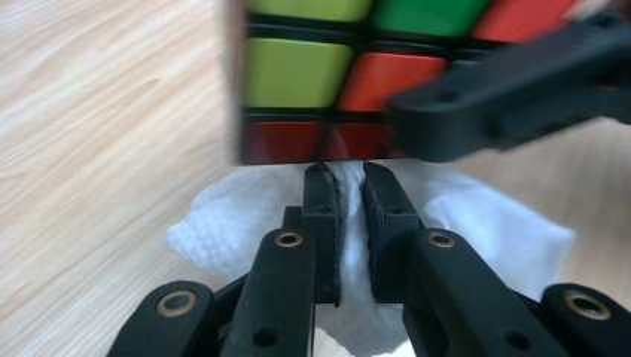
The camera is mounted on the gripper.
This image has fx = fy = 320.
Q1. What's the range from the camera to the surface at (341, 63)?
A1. 80 millimetres

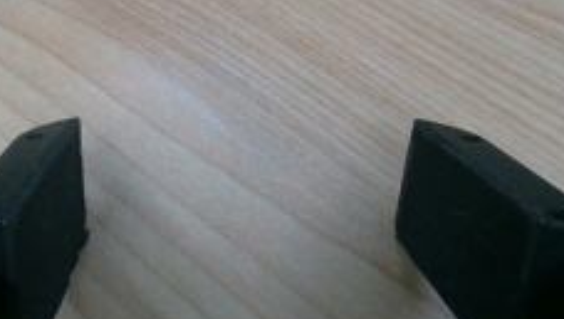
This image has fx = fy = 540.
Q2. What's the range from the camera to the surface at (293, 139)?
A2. 117 millimetres

